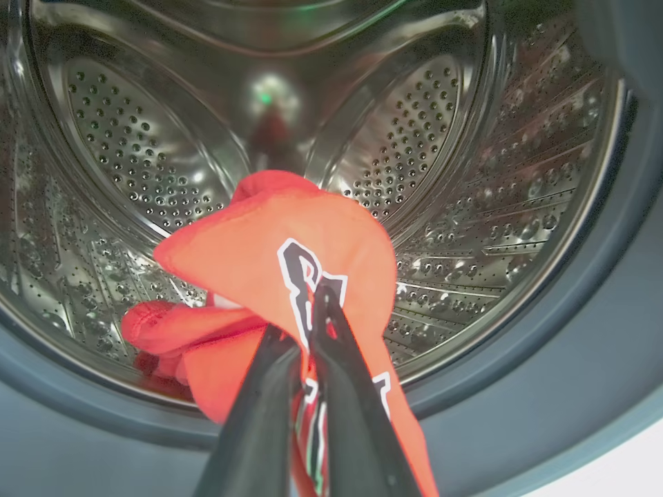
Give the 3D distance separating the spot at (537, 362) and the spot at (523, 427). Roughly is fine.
about 4 cm
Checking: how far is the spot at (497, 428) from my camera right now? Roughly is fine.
about 21 cm
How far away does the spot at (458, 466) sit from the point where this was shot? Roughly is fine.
about 21 cm
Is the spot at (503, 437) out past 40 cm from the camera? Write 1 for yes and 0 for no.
0
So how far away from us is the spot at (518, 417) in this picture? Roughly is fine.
about 20 cm
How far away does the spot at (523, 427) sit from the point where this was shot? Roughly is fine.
about 20 cm
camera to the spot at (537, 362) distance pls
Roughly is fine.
about 21 cm
